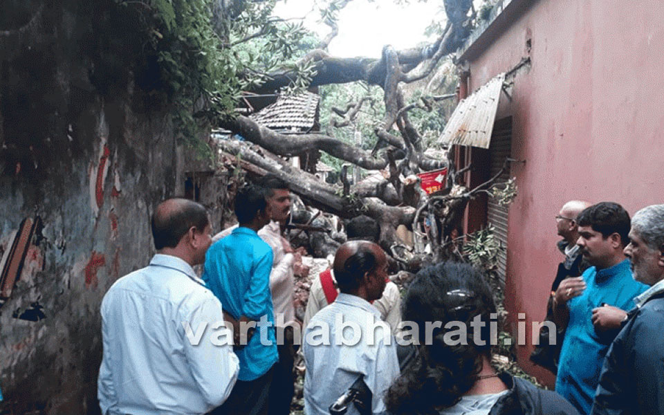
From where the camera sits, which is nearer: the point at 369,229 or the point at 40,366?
the point at 40,366

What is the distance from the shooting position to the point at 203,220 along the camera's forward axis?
266 cm

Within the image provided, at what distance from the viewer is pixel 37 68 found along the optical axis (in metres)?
3.06

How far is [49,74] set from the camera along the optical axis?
3193 mm

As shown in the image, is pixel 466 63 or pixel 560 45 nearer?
pixel 560 45

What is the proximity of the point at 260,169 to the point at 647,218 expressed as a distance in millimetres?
8288

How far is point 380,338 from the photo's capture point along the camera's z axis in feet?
7.77

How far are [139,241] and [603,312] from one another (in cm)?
359

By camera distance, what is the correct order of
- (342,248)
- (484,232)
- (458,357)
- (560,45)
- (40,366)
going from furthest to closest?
(484,232) > (560,45) > (40,366) > (342,248) > (458,357)

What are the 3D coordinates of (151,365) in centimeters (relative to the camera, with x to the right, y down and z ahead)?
(-77, 68, 239)

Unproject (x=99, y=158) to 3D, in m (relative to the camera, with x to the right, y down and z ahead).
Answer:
(-1.63, -0.35, 3.90)

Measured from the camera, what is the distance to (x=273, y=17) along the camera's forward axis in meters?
6.62

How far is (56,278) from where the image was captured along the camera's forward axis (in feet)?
10.8

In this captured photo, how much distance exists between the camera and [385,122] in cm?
1177

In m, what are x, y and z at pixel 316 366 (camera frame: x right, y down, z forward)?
(-0.07, 0.72, 2.51)

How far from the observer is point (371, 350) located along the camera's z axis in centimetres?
236

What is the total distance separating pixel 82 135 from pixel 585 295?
3.18m

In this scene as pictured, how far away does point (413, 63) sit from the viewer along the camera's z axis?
44.4 feet

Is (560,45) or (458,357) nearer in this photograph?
(458,357)

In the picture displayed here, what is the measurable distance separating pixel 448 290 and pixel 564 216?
99.9 inches

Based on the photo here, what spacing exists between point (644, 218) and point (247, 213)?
2243 mm

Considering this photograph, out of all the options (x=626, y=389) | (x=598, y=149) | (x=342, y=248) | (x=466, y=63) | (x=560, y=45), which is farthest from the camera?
(x=466, y=63)

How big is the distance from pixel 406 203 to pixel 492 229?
232 centimetres
